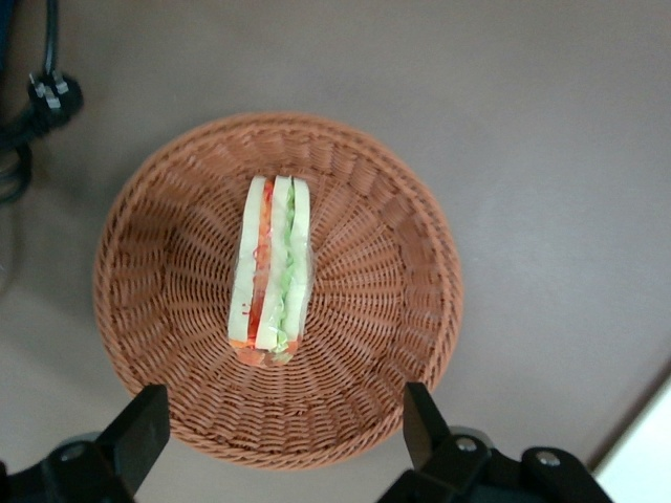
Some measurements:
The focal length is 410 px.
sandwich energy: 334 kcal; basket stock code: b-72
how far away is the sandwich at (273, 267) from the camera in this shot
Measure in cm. Estimated at 27.7cm.
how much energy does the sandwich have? 334 kcal
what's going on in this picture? a wrapped sandwich sits in a round woven basket on a grey surface, with two black gripper fingers at the bottom and a dark cable at the top left.
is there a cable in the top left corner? yes, there's a dark cable up in that corner.
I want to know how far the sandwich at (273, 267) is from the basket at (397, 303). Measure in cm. About 13.8cm, straight-line.
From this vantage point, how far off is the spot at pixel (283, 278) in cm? Looks like 27.3cm.
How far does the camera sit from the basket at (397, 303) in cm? Its depth is about 36.8cm.
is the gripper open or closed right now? it's open
